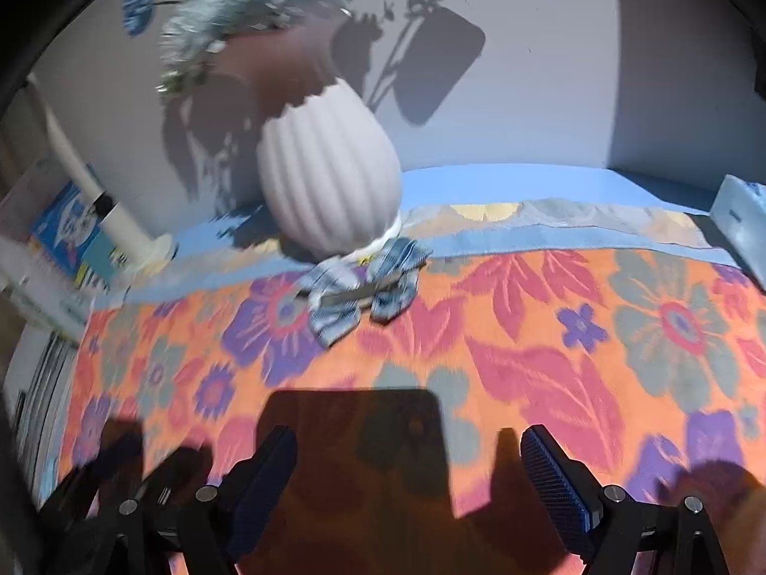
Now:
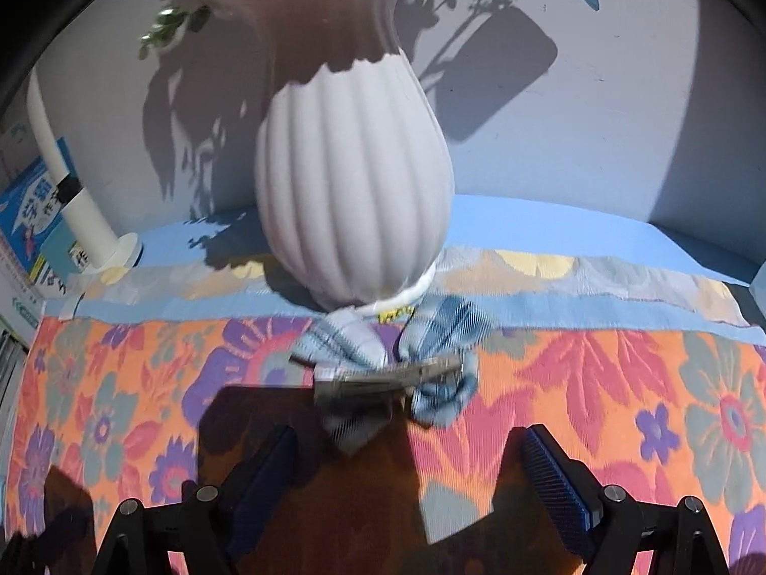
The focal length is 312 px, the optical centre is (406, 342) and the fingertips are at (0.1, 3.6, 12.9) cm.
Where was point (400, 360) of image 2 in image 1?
[366, 283]
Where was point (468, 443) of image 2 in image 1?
[413, 334]
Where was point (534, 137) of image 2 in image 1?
[483, 109]
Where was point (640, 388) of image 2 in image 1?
[563, 292]
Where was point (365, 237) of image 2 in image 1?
[334, 208]
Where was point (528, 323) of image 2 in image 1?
[465, 252]
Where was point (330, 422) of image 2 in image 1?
[318, 324]
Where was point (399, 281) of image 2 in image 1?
[367, 235]
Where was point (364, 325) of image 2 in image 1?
[342, 266]
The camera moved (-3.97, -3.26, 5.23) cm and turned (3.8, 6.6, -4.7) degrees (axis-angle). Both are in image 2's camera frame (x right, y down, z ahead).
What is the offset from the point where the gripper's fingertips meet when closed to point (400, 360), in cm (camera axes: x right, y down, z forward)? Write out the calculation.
Same point in image 1: (366, 283)
Lens distortion: small
With the camera's turn undone = (366, 283) rotated by (-3.8, -6.6, 4.7) degrees = (334, 299)
Disparity in x = 334 - 400 = -66 px
Pixels from centre = 334 - 406 = -72 px
Depth = (focal length * move right - pixels from centre * move ahead) / disparity = (312 * (-3.97) - (-72) * 5.23) / (-66) = (-1238.64 - (-376.56)) / (-66) = -862.08 / (-66) = 13.1 cm
Right of the camera = (x - centre x) * depth / focal length = (400 - 406) * 13.1 / 312 = -0.3 cm
Down from the camera = (y - centre y) * depth / focal length = (360 - 342) * 13.1 / 312 = 0.8 cm
Offset = (right, down, depth) - fingertips = (-0.3, 0.8, 13.1) - (0.1, 3.6, 12.9) = (-0.4, -2.8, 0.2) cm
If I closed now, would that point be between the fingertips? no
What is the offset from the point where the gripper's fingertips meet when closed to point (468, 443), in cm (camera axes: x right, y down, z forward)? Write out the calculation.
Same point in image 1: (413, 334)
Lens distortion: small
With the camera's turn undone = (413, 334) rotated by (-3.8, -6.6, 4.7) degrees = (377, 354)
Disparity in x = 377 - 468 = -91 px
Pixels from centre = 377 - 406 = -29 px
Depth = (focal length * move right - pixels from centre * move ahead) / disparity = (312 * (-3.97) - (-29) * 5.23) / (-91) = (-1238.64 - (-151.67)) / (-91) = -1086.97 / (-91) = 11.9 cm
Right of the camera ≈ 2.5 cm
Down from the camera ≈ 4.1 cm
Offset = (right, down, depth) - fingertips = (2.5, 4.1, 11.9) - (0.1, 3.6, 12.9) = (2.4, 0.5, -1.0) cm
If I closed now, would that point be between the fingertips? maybe
